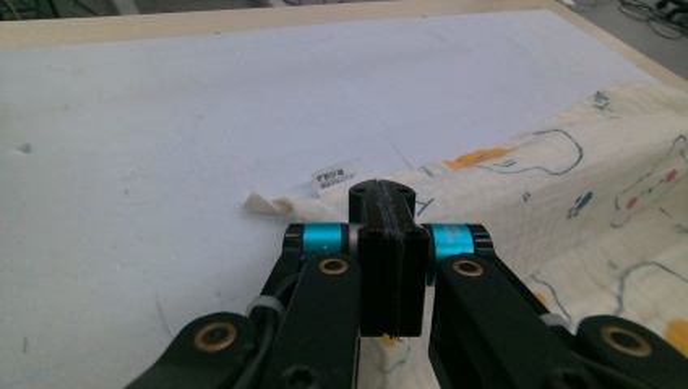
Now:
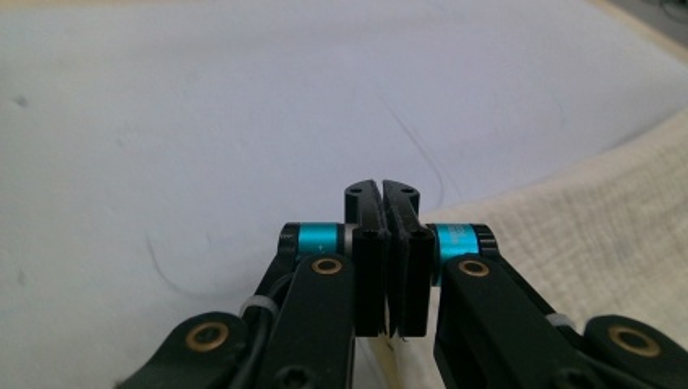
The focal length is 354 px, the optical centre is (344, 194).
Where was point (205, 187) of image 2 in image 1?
[214, 239]
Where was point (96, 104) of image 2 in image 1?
[102, 150]
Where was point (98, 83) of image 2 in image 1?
[103, 127]
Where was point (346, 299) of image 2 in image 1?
on the gripper
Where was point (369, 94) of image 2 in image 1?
[375, 134]
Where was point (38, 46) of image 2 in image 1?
[43, 88]
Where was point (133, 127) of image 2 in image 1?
[140, 174]
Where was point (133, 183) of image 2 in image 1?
[141, 237]
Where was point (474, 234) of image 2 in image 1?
on the gripper
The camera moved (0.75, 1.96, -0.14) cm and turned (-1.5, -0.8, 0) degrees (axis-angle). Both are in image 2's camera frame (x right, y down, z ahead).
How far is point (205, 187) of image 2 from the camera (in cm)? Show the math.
In image 1: (214, 239)
Lens distortion: small
With the camera's turn undone = (214, 239) rotated by (1.5, 0.8, 0) degrees = (220, 229)
Shift in y = 229 - 187 = 42 px
Pixels from centre = 229 - 194 = 35 px
Depth = (focal length · move down - pixels from centre · move ahead) / shift = (354 · 1.96 - 35 · (-0.14)) / 42 = (693.84 - (-4.9)) / 42 = 698.74 / 42 = 16.6 cm
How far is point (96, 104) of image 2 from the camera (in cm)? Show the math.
In image 1: (102, 150)
Lens distortion: small
With the camera's turn undone = (102, 150) rotated by (1.5, 0.8, 0) degrees = (108, 141)
Shift in y = 141 - 104 = 37 px
Pixels from centre = 141 - 194 = -53 px
Depth = (focal length · move down - pixels from centre · move ahead) / shift = (354 · 1.96 - (-53) · (-0.14)) / 37 = (693.84 - 7.42) / 37 = 686.42 / 37 = 18.6 cm
